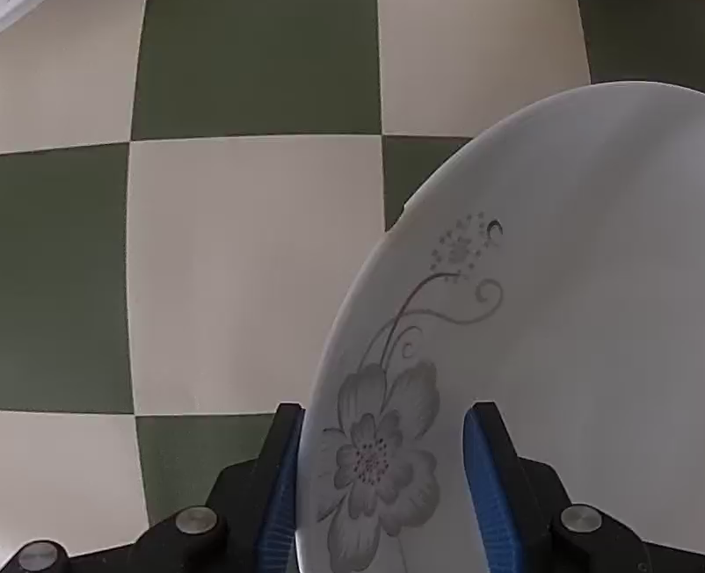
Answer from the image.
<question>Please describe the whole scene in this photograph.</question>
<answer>A white plate decorated with a grey flower and curling stems lies on a surface with a green and off-white checked pattern. Two black gripper fingers with blue inner pads are visible at the bottom of the view, with the edge of the plate between them. A small part of another pale object appears in the top left corner.</answer>
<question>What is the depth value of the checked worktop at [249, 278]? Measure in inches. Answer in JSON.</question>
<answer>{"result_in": 6.3}</answer>
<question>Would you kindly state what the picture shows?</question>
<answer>The picture shows a robotic gripper positioned at the edge of a white, flower-patterned plate on a checked surface.</answer>
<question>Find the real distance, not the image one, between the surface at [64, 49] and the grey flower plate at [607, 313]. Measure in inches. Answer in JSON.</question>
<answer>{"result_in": 8.0}</answer>
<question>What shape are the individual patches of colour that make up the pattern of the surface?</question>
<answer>They are square.</answer>
